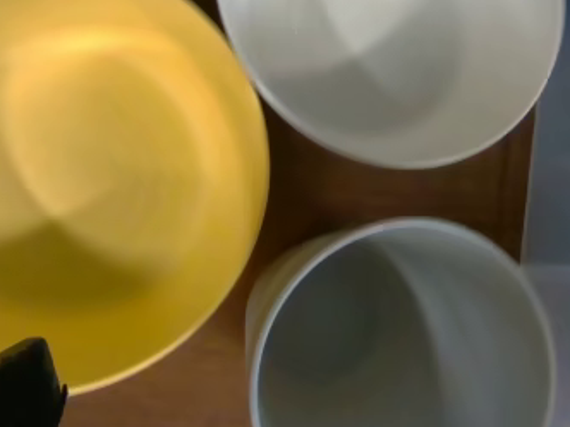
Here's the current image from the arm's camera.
Figure out whether the yellow bowl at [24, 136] lies left or right of the hand.
=> left
By how much should the gripper move forward to bring its tips level with the yellow bowl in centimeters? Round it. Just the number.
=> 10
